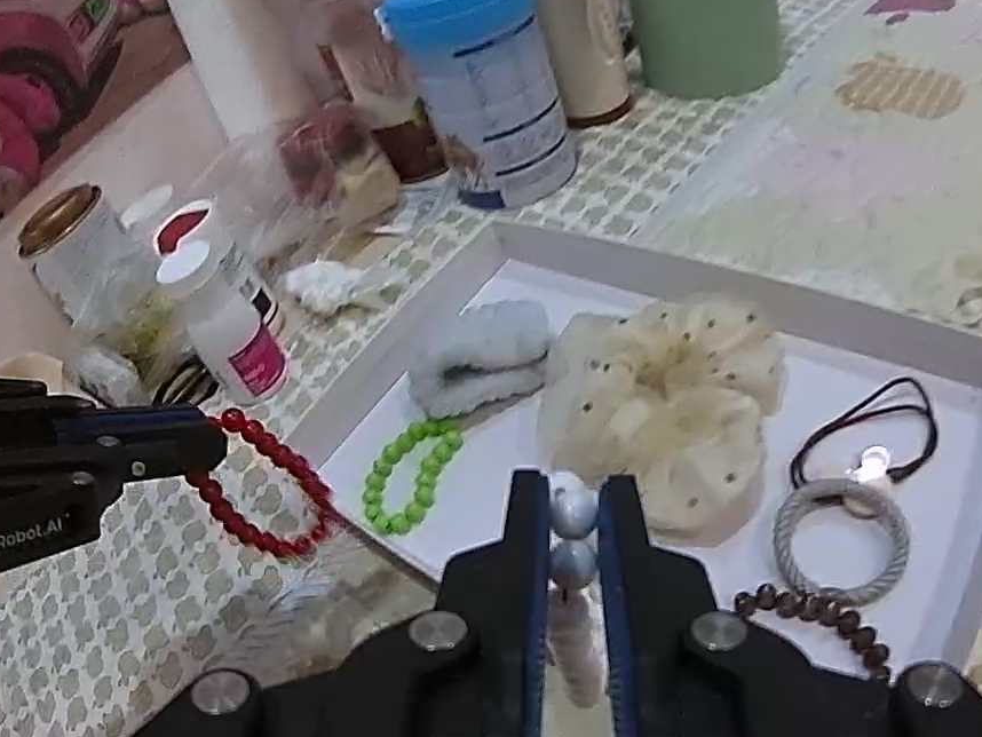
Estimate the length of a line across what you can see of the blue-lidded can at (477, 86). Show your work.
Real span ≈ 9.2 cm
Edge pixels: (427, 109), (547, 55)
Span in the image = √((547 − 427)² + (109 − 55)²) = 132 px
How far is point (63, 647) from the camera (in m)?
0.318
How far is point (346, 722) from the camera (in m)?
0.063
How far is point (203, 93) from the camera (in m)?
0.548
